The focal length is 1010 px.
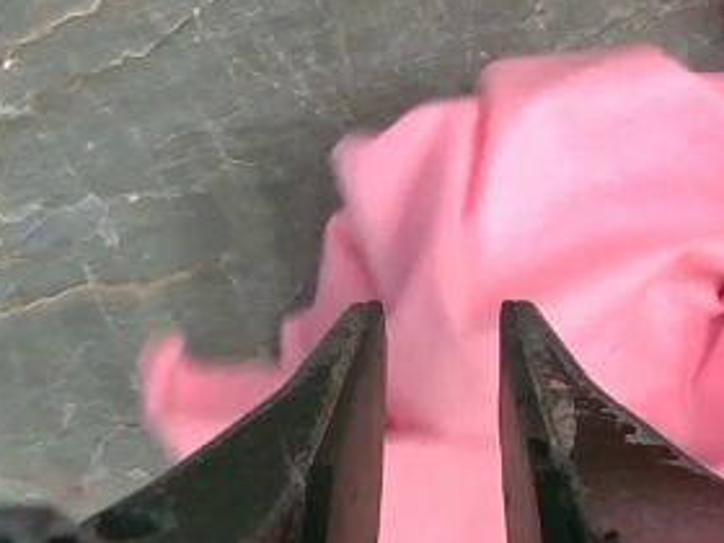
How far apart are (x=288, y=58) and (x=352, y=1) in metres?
0.03

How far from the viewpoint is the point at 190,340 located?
32.4 centimetres

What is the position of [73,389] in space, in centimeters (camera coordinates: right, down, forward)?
(-8.5, 3.5, 31.4)

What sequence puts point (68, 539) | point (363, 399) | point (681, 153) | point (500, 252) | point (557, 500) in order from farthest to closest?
1. point (681, 153)
2. point (500, 252)
3. point (363, 399)
4. point (557, 500)
5. point (68, 539)

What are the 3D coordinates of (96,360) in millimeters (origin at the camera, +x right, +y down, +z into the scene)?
(-80, 26, 317)

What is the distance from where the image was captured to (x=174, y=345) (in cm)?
32.2

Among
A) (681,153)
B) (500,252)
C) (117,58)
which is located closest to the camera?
(500,252)

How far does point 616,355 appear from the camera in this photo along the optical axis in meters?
0.30

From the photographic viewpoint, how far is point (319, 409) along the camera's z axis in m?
0.10

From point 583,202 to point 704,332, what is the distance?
5.9cm

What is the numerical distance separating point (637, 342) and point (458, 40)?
13.3cm

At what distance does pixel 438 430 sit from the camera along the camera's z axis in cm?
27.6

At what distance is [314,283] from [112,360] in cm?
6.7

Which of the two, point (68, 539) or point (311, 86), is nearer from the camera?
point (68, 539)

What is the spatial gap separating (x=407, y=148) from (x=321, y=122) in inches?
2.63

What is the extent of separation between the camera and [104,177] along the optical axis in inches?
12.95

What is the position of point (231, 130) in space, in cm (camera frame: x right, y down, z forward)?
(-4.3, -4.8, 34.1)

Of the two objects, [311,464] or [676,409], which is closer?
[311,464]

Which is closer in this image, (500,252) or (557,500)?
(557,500)

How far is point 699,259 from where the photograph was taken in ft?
0.99

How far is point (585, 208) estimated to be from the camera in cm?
29.3

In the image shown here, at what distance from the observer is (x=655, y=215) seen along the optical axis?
299mm
